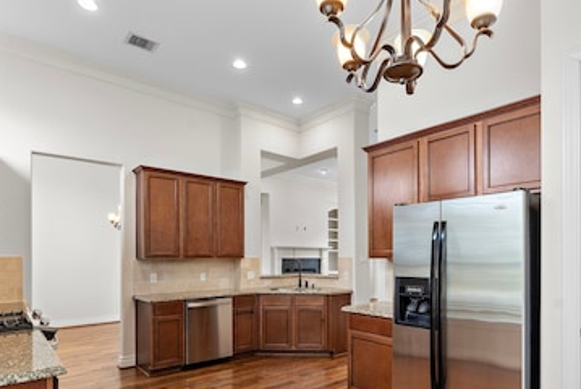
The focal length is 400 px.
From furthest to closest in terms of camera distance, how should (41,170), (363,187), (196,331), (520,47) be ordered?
(41,170) > (363,187) > (196,331) > (520,47)

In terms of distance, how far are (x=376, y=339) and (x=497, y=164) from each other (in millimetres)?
1673

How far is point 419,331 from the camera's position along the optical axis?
2.66m

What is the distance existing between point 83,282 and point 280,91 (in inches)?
214

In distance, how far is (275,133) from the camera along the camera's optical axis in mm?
6387

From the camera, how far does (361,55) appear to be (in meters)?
2.26

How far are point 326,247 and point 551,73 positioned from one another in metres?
7.39

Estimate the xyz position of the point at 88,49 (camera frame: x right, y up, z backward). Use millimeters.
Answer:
(-2148, 1498, -4778)

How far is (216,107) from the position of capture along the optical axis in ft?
19.9

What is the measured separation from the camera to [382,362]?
3068mm

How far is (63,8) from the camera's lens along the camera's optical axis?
4081mm

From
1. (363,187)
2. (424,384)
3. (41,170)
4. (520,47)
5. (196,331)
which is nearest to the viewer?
(424,384)

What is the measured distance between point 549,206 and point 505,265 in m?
0.41

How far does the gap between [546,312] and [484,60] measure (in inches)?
90.0

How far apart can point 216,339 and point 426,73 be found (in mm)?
3754

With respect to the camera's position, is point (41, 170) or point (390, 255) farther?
point (41, 170)

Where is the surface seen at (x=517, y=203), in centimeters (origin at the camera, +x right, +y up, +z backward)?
(134, -6, -228)

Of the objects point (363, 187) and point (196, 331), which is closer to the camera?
point (196, 331)

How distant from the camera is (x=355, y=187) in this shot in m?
5.51

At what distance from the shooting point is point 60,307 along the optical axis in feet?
24.6

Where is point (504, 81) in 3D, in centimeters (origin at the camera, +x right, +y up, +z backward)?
(180, 91, -339)

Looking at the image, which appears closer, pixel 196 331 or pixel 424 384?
pixel 424 384

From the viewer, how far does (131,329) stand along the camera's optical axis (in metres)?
4.82
